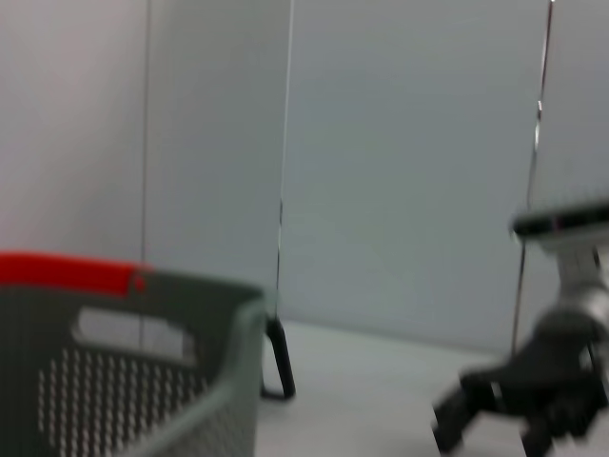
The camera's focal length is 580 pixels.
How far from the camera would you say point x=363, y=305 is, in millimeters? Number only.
966
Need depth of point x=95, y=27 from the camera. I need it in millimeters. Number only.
553
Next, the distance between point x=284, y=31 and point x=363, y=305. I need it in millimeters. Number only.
460
